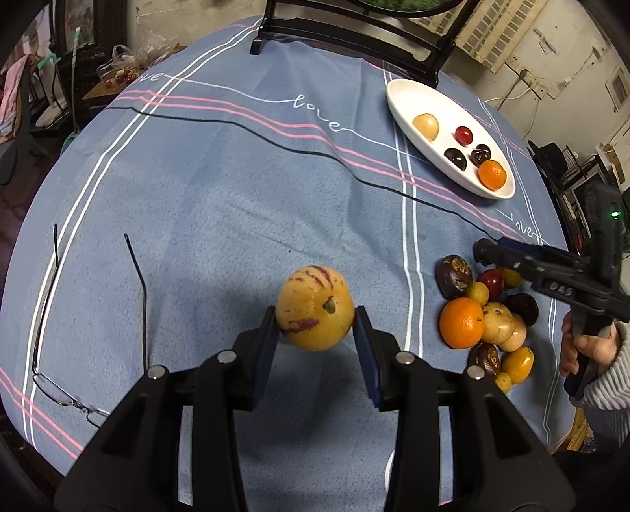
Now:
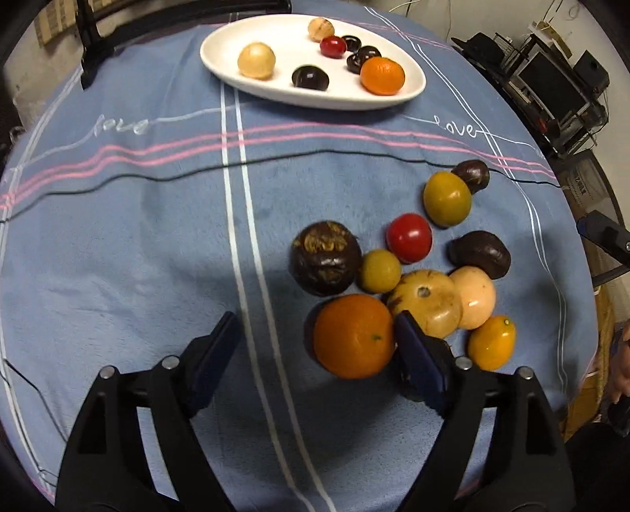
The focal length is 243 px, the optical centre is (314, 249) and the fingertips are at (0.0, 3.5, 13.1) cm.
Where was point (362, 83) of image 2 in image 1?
[478, 174]
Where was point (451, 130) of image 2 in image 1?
[518, 227]
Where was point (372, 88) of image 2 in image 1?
[483, 181]
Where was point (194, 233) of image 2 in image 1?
[382, 228]
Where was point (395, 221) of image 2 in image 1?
[487, 271]
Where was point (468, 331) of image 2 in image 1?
[506, 352]
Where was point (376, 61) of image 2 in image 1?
[493, 163]
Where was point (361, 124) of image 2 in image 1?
[473, 204]
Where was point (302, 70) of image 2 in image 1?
[454, 152]
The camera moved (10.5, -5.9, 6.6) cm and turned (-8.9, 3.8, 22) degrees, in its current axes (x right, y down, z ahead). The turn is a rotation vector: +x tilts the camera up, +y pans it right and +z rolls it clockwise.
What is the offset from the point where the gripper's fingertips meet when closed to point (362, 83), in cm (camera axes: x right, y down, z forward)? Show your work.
Same point in image 1: (478, 174)
Lens distortion: too large to triangulate
Depth ≈ 21.4 cm
Right of the camera ≈ 5.2 cm
Down from the camera ≈ -18.0 cm
Offset = (right, down, depth) - fingertips = (5.2, -18.0, 21.4) - (0.0, 3.5, 13.1) = (5.2, -21.5, 8.3) cm
Between the fingers? no
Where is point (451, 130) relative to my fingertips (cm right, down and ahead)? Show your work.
Same point in image 1: (518, 227)
Lens distortion: too large to triangulate
Depth ≈ 22.5 cm
Right of the camera ≈ 16.1 cm
Down from the camera ≈ -14.0 cm
Offset = (right, down, depth) - fingertips = (16.1, -14.0, 22.5) - (0.0, 3.5, 13.1) = (16.1, -17.5, 9.4) cm
Between the fingers? no
